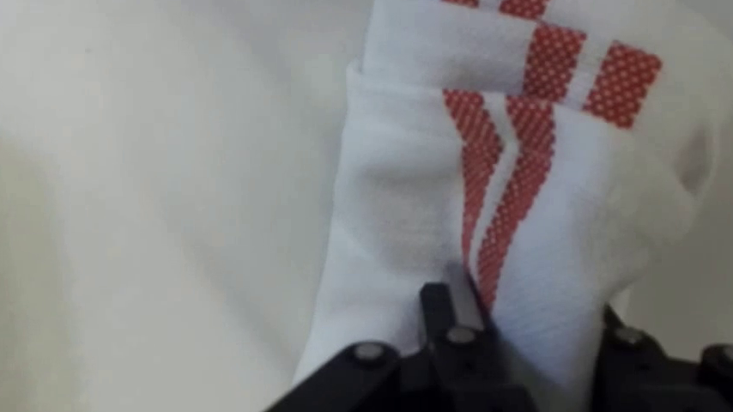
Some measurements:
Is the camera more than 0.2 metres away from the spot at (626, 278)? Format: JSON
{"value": false}

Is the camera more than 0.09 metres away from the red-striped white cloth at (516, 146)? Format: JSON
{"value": true}

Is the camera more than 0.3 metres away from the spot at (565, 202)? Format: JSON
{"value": false}

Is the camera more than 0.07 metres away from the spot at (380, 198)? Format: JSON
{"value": true}

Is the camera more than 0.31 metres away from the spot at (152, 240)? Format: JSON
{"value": false}

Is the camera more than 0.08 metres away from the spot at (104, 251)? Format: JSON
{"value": true}

